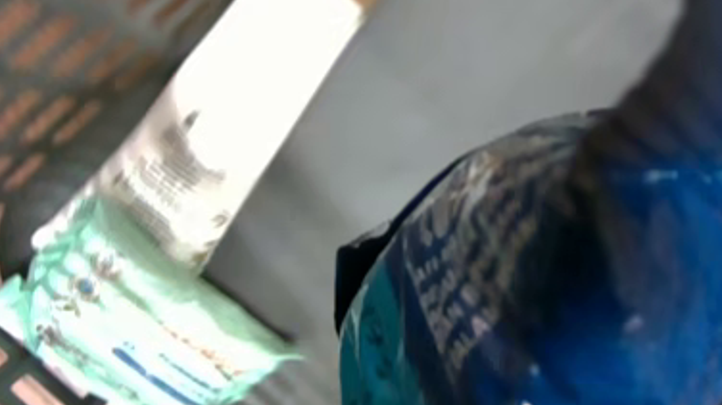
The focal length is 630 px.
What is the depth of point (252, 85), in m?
0.280
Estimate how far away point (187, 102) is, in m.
0.283
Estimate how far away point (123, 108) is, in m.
0.298
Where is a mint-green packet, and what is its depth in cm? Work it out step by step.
Location: (110, 311)
Edges: (38, 250), (227, 404)
Span in the image = sqrt((227 - 38)^2 + (404 - 250)^2) = 244 px
Physical span ≈ 11.2 cm
Depth = focal length * physical span / span in the image = 630 * 11.2 / 244 = 28.9 cm
